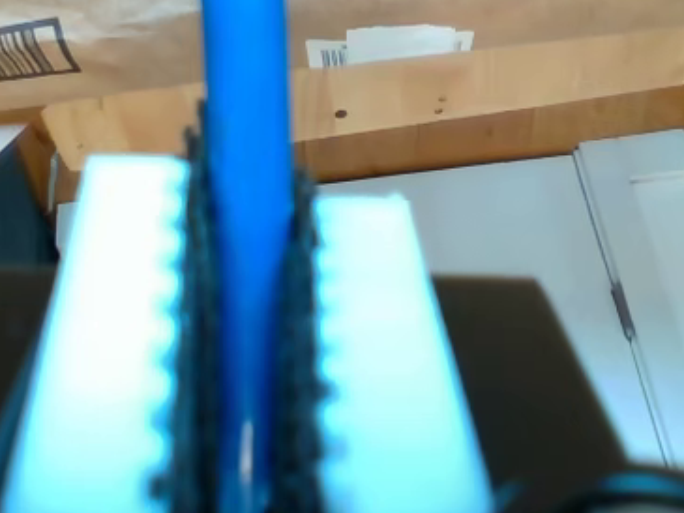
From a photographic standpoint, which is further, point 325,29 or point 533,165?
point 533,165

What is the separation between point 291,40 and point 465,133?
158.4cm

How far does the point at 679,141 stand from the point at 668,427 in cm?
56.9

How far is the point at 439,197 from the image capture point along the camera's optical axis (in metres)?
2.131

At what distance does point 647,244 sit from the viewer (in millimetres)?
2062

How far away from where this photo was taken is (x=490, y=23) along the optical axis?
0.519 meters

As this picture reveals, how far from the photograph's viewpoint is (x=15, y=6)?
47.9 centimetres

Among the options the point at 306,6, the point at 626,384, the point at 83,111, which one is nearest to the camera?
the point at 306,6

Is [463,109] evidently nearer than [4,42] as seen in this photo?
No

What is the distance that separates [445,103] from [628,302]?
4.480 feet

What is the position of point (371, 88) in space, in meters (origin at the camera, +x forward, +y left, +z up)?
(0.701, -0.018, 0.103)

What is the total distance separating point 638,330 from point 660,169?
337 mm

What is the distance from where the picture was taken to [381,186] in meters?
2.146

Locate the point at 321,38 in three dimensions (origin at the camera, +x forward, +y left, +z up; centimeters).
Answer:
(51.7, 0.9, 9.9)

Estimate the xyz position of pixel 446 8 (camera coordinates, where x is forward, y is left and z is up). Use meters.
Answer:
(0.503, -0.046, 0.109)

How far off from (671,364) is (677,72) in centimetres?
130.3

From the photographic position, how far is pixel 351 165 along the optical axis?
213.4 cm

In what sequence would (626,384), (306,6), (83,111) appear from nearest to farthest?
(306,6)
(83,111)
(626,384)

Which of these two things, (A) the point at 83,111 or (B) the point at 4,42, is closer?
(B) the point at 4,42

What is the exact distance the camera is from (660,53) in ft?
2.304

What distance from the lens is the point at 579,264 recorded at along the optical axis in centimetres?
204.3

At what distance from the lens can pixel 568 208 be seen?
6.914ft

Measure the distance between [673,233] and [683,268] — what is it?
73 mm
